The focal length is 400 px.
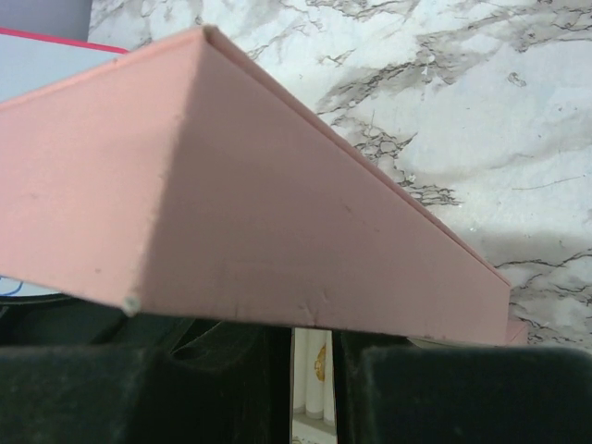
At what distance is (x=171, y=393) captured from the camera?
0.038 metres

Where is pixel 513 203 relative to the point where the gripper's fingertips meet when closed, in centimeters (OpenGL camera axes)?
(12.5, 3.1, -8.4)

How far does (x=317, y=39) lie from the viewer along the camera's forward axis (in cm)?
33.5

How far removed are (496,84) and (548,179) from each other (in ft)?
0.227

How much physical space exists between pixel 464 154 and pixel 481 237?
2.18 inches

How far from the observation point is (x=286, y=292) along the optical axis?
65 mm

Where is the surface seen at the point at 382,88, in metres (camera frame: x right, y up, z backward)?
(0.065, 0.099, -0.294)

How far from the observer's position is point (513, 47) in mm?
239

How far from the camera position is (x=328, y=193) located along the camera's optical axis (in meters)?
0.072

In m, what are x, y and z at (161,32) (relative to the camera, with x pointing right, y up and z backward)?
(-0.155, 0.219, -0.477)

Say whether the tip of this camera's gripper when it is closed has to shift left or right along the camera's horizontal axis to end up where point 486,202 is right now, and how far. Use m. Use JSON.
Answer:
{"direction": "right", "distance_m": 0.113}

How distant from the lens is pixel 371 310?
0.084 metres

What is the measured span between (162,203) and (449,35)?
0.911ft

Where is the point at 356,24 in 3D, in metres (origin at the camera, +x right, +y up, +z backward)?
(0.048, 0.155, -0.312)

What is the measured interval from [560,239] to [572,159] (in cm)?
4.6

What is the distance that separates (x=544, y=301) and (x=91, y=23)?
658 mm

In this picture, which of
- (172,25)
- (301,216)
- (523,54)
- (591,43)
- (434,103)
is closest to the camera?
(301,216)

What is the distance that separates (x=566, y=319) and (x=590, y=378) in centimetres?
22.7

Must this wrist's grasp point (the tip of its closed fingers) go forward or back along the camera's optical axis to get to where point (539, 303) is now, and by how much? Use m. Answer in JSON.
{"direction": "forward", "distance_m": 0.072}

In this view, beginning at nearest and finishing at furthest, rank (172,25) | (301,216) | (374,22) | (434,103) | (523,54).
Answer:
(301,216) < (523,54) < (434,103) < (374,22) < (172,25)

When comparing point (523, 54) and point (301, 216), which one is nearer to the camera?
point (301, 216)

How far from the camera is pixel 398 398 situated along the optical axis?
0.099 ft

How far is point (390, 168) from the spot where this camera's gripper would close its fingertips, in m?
0.161

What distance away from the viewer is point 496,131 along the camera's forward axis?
0.242 meters

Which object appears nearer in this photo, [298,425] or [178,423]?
[178,423]

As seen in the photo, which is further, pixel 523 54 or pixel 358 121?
pixel 358 121

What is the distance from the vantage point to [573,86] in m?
0.217
